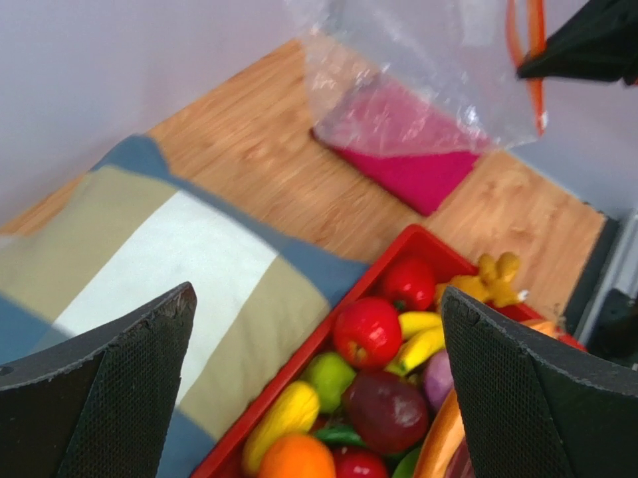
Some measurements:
**Question:** Estimate depth: the spot at [607, 210]. Roughly is fine.
**Answer:** 85 cm.

**Question:** Identify the one closer to the camera: the spot at [320, 438] or the spot at [587, 234].
**Answer:** The spot at [320, 438].

**Question:** Determine the distance from the spot at [250, 357] to the spot at [587, 234]. Roughly is fine.
**Answer:** 65 cm.

**Question:** I'm trying to figure out how much farther back the spot at [131, 78] is than the spot at [8, 257]. Any idea? Roughly is fine.
**Answer:** 19 cm.

